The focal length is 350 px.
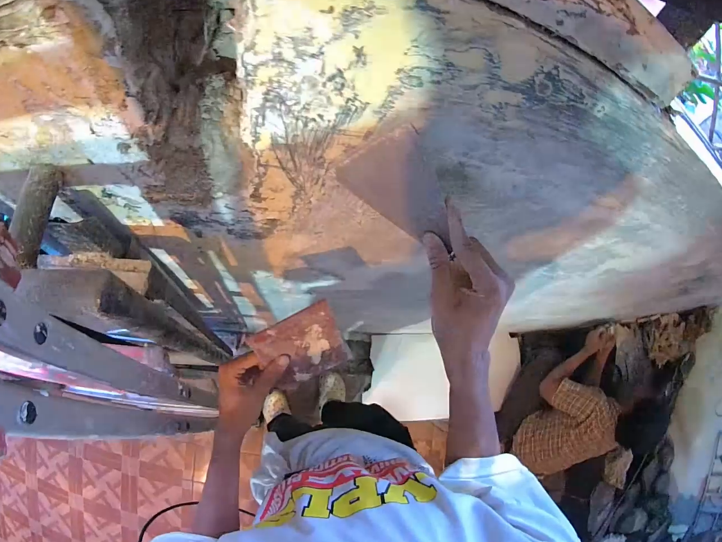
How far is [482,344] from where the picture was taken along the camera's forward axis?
1.018 ft

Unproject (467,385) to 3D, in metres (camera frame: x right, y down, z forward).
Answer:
(0.110, 0.112, 0.324)

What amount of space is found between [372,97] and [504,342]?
1.590m

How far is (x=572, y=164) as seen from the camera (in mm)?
292

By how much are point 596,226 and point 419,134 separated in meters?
0.363

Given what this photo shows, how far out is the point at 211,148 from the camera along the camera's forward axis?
287mm

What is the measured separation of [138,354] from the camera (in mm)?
359

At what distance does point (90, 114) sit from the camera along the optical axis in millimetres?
184

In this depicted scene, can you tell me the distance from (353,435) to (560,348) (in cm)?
173.7

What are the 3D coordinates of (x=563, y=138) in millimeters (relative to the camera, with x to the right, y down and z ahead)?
(186, -116, 253)

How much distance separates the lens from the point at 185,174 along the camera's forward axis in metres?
0.308

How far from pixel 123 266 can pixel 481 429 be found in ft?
1.592

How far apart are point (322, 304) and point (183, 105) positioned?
0.847 feet

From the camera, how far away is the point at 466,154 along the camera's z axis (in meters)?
0.289

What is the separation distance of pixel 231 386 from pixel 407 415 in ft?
4.126

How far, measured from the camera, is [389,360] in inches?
62.02

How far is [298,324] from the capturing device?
387mm

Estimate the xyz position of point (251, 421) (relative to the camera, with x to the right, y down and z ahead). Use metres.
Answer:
(-0.134, 0.194, 0.395)
